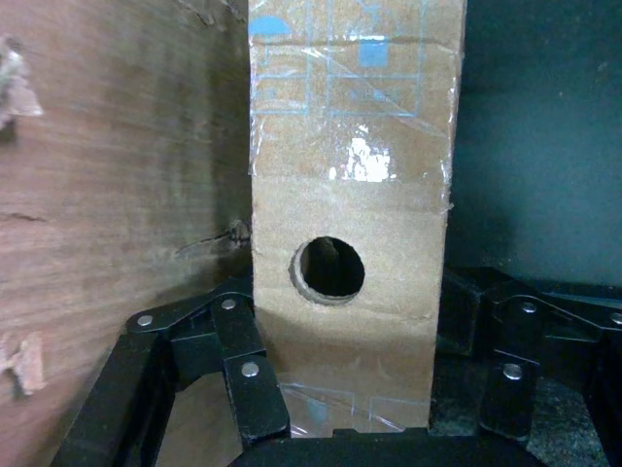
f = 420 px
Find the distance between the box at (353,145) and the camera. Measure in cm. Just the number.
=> 10.7
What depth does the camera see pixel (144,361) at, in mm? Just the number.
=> 103
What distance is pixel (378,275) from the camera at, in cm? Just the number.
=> 11.3
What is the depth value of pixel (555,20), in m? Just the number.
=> 0.159
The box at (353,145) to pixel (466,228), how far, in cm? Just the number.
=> 9.5
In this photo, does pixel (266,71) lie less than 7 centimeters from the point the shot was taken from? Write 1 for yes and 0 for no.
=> 0
